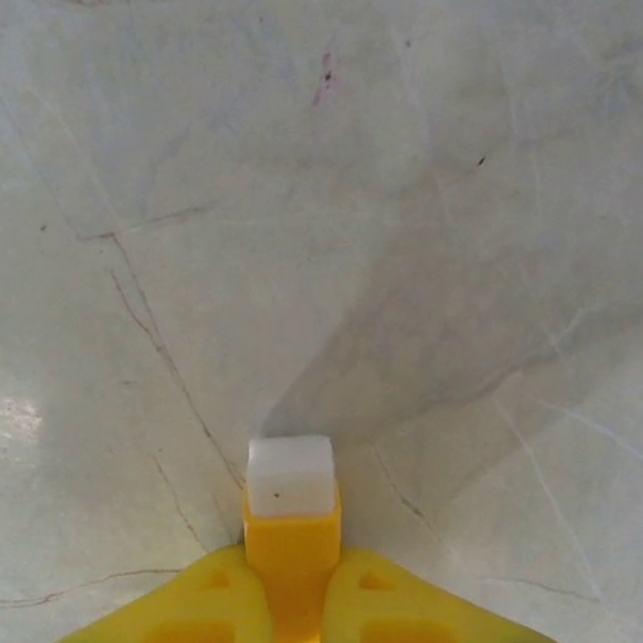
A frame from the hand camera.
> how much the gripper must go left-right, up-down and front-back for touching the white-barrelled pen at (292,529)?
0.0 inches to the left, 0.6 inches up, 0.2 inches back
